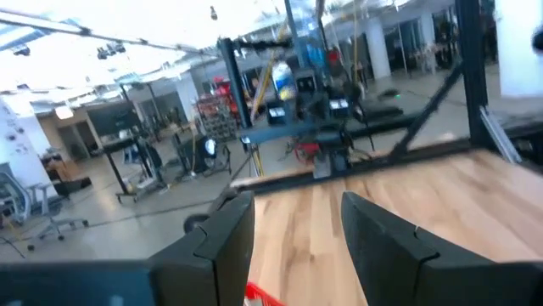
Say whether the red basket at <255, 293> is left of the gripper. Write 1 for yes and 0 for no.
1
Would moving the gripper 33 cm in its pointing direction leave it still before the red basket at <255, 293>? Write 1 for yes and 0 for no.
0
